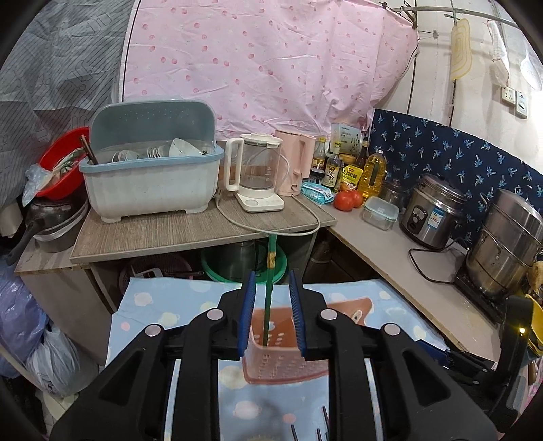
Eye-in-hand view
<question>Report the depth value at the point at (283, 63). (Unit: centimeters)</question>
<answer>approx. 67.4 cm</answer>
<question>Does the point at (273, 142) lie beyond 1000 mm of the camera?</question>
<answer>no</answer>
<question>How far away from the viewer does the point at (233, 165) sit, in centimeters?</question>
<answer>approx. 63.5 cm</answer>
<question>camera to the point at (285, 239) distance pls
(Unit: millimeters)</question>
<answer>approx. 870 mm</answer>
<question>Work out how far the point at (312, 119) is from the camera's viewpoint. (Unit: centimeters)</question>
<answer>approx. 89.8 cm</answer>
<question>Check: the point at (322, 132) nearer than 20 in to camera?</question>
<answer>no</answer>
